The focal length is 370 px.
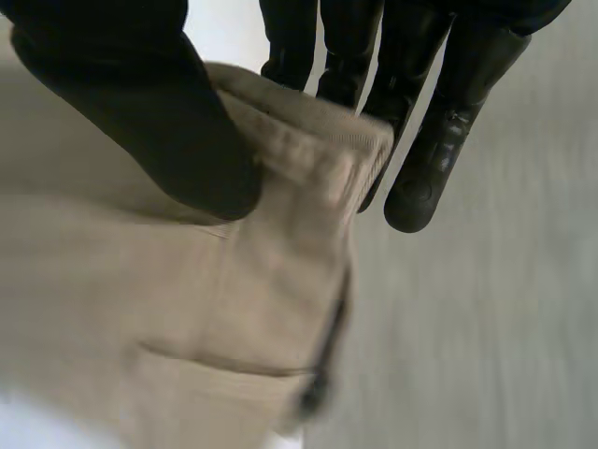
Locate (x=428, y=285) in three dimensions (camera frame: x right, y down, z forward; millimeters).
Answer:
(204, 99, 564)

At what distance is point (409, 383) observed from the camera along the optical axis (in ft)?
1.85

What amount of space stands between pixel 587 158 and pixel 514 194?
3.84 inches

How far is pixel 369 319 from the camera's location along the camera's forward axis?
59.8 centimetres

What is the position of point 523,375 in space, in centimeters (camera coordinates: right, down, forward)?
(31.6, 21.4, 50.6)

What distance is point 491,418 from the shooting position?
0.52m

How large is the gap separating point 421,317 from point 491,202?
20.0 centimetres

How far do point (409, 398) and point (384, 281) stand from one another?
182mm

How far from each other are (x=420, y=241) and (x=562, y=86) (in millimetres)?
290

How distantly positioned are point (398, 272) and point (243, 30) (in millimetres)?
432

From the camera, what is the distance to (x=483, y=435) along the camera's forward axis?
520 mm

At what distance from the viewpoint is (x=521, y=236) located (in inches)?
20.37

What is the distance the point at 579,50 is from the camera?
50.3 cm

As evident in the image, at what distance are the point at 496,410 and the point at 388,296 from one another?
0.21m

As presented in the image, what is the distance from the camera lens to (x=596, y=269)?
1.575 feet

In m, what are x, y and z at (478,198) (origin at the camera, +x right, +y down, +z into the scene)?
(0.272, -0.034, 0.543)

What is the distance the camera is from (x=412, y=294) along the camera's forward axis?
57.3 cm

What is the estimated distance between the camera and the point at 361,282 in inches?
23.89
